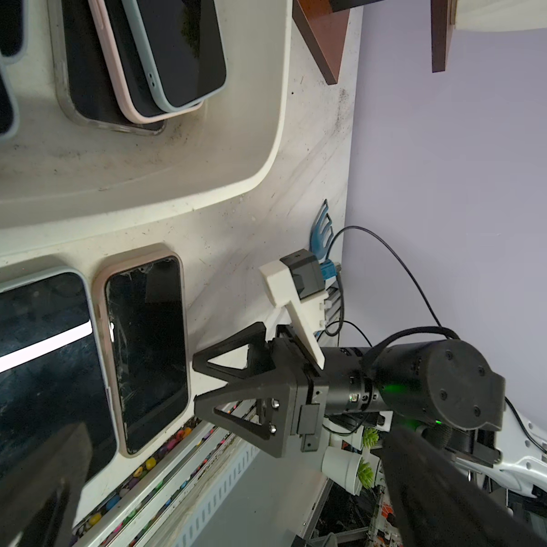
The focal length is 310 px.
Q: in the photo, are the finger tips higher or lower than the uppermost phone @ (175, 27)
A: lower
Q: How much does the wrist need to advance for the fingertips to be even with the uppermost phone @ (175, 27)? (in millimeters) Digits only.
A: 174
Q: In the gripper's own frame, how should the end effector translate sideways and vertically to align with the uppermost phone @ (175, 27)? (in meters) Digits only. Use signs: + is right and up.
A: -0.040, 0.128
